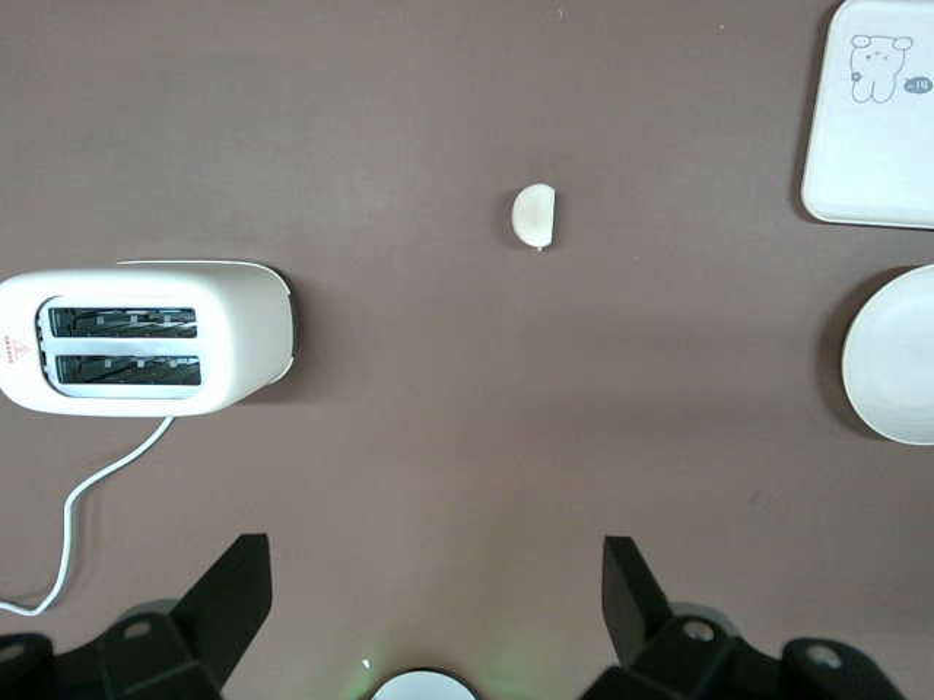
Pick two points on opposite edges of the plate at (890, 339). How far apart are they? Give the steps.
Physical size ≈ 16.9 cm
Opposite edges: (888, 283), (888, 436)
Size in pixels = 436 − 283 = 153 px
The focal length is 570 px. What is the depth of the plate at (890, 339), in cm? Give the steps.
Distance from the camera = focal length × physical size / size in pixels = 570 × 16.9 / 153 = 63.0 cm
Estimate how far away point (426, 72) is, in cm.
58.1
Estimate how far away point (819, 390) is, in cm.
63.2
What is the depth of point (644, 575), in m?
0.128
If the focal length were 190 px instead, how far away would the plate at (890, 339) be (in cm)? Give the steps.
Distance from the camera = focal length × physical size / size in pixels = 190 × 16.9 / 153 = 21.0 cm
